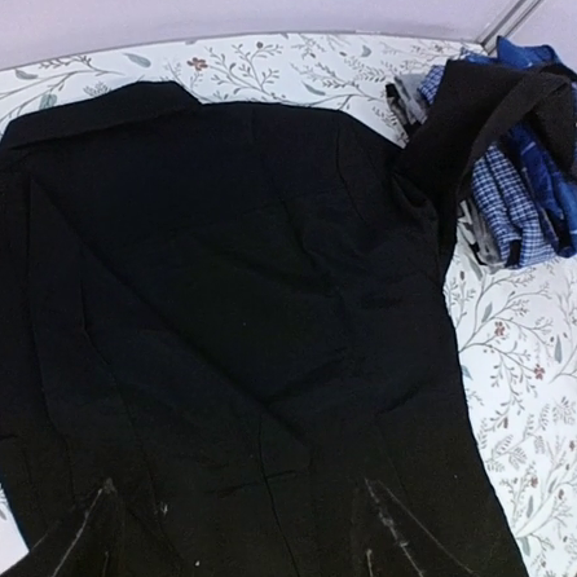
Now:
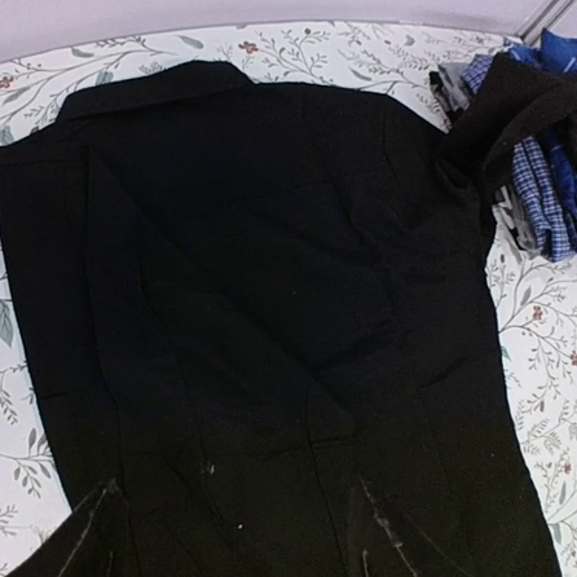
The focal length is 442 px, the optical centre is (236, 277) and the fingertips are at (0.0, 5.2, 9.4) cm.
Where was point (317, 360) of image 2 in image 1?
[269, 392]
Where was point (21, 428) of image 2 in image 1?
out of view
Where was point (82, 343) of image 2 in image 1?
[28, 384]
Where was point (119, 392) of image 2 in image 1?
[68, 434]
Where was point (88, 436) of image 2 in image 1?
[40, 478]
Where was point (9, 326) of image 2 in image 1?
out of view
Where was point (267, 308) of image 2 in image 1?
[216, 341]
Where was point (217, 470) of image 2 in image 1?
[171, 509]
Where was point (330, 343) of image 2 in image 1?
[282, 374]
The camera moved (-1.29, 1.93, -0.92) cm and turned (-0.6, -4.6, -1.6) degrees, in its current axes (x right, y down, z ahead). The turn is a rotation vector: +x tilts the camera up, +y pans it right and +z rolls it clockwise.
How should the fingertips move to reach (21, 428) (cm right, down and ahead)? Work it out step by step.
Same point in image 1: out of view, so can't triangulate
Depth by eye ≈ 26.1 cm
Right of the camera ≈ -14.5 cm
Down from the camera ≈ 10.2 cm
From the fingertips = (right, down, depth) - fingertips = (-14.5, 10.2, 26.1) - (0.0, 5.2, 9.4) = (-14.5, 5.0, 16.7) cm
Is that point where the fingertips would close? no
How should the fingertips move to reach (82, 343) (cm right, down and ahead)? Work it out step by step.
Same point in image 1: (28, 384)
Lens distortion: too large to triangulate
Depth by eye ≈ 27.9 cm
Right of the camera ≈ -10.3 cm
Down from the camera ≈ 4.4 cm
From the fingertips = (right, down, depth) - fingertips = (-10.3, 4.4, 27.9) - (0.0, 5.2, 9.4) = (-10.3, -0.8, 18.5) cm
Is that point where the fingertips would close? no
